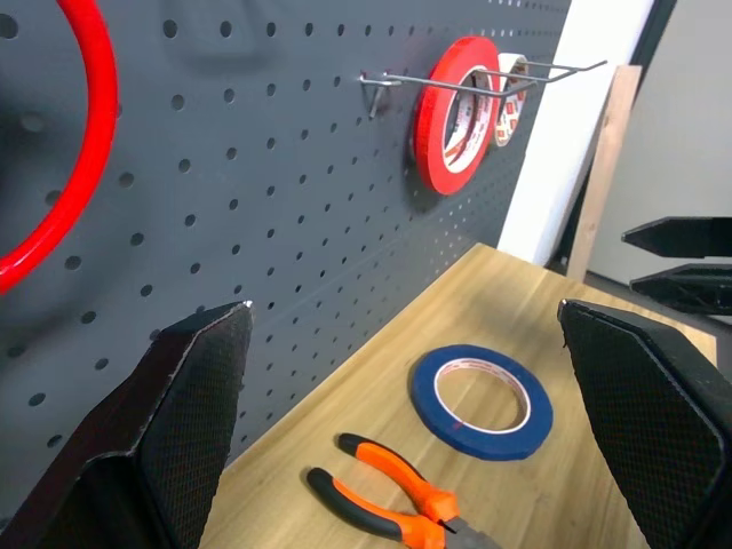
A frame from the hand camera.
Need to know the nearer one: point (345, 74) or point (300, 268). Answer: point (345, 74)
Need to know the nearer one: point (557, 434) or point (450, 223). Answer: point (557, 434)
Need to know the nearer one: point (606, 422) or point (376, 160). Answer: point (606, 422)
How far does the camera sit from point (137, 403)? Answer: roughly 64 mm
